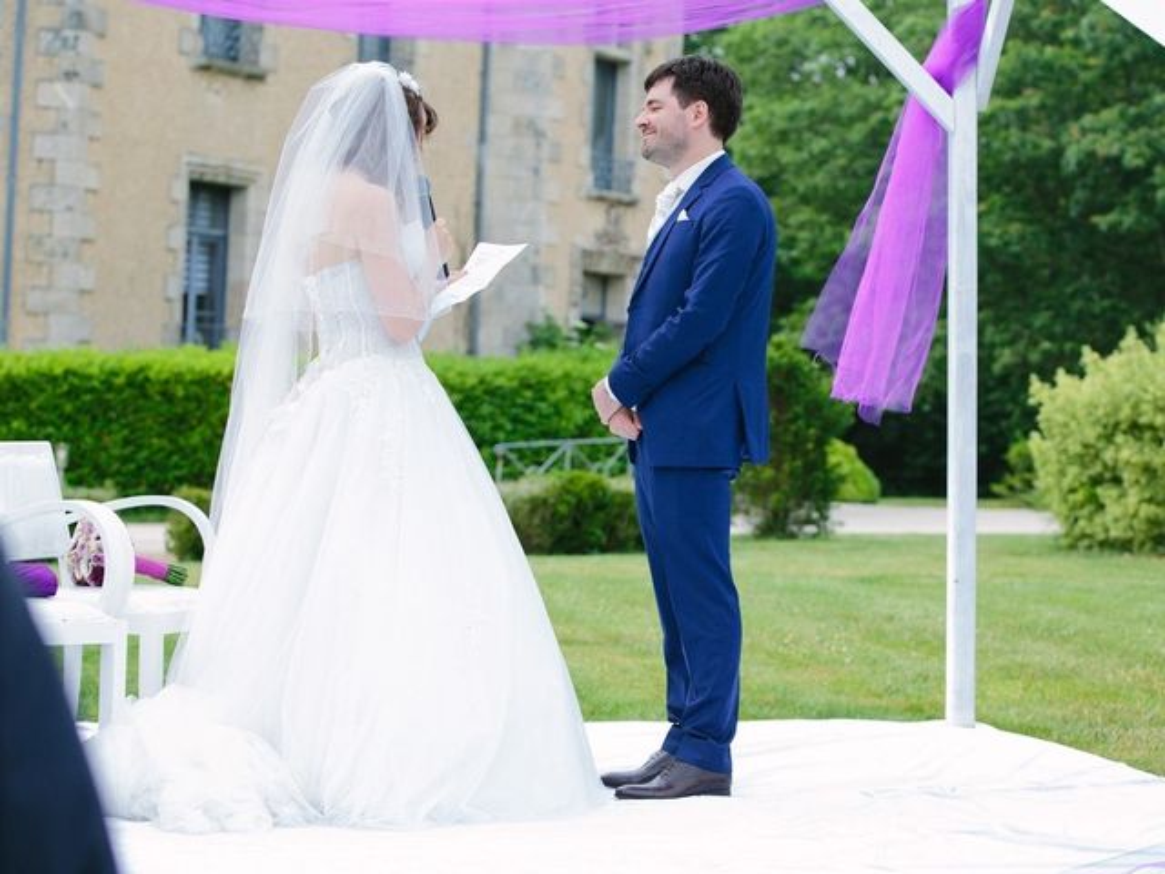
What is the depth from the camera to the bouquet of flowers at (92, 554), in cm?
540.2
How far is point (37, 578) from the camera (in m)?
5.113
